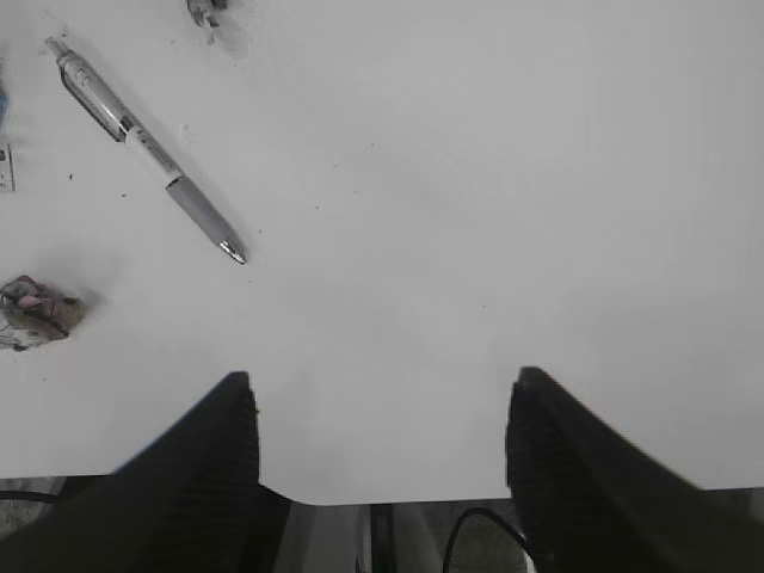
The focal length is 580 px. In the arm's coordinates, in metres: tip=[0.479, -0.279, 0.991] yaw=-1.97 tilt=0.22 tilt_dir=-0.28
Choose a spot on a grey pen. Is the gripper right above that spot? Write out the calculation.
Grey pen: at (80, 78)
Spot straight below the gripper: (380, 234)
Error right in the image ≈ -0.153 m
Error up in the image ≈ 0.080 m
Image right, in the arm's axes = (cos(yaw), sin(yaw)) = (cos(-1.97), sin(-1.97)) = (-0.389, -0.921)
Image up, in the arm's axes = (-sin(yaw), cos(yaw)) = (0.921, -0.389)
Move = error right · image right + error up · image up = -0.153 · (-0.389, -0.921) + 0.080 · (0.921, -0.389) = (0.133, 0.110) m
Goal = tip + move = (0.479, -0.279) + (0.133, 0.110) = (0.612, -0.169) m
Distance to move = √(0.133² + 0.110²) = 0.173 m
Lined up (within 0.02 m)? 0.173 ≥ 0.02, so no
